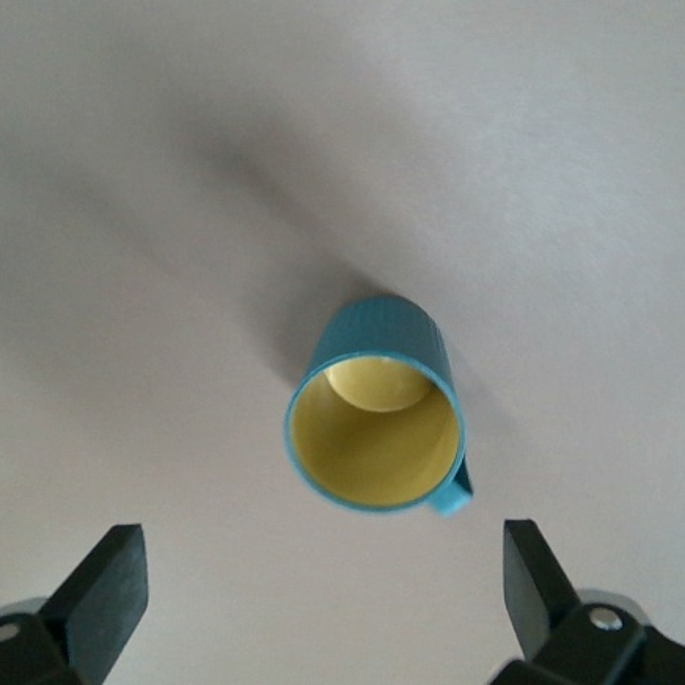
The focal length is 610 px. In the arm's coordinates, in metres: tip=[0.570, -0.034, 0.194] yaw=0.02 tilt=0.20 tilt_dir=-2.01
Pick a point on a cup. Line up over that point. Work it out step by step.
Cup: at (373, 421)
Going straight down, the gripper lands at: (372, 317)
Gap right in the picture: about 0.001 m
Gap up in the picture: about -0.059 m
Picture right, in the arm's axes = (cos(yaw), sin(yaw)) = (cos(0.02), sin(0.02)) = (1.000, 0.020)
Picture up, in the arm's axes = (-sin(yaw), cos(yaw)) = (-0.020, 1.000)
Move = gap right * picture right + gap up * picture up = 0.001 * (1.000, 0.020) + (-0.059) * (-0.020, 1.000) = (0.002, -0.059) m
Target = tip + move = (0.570, -0.034) + (0.002, -0.059) = (0.572, -0.093) m
Length of the move = sqrt(0.002^2 + (-0.059)^2) = 0.059 m
Lined up to begin with (within 0.02 m)? 0.059 >= 0.02, so no
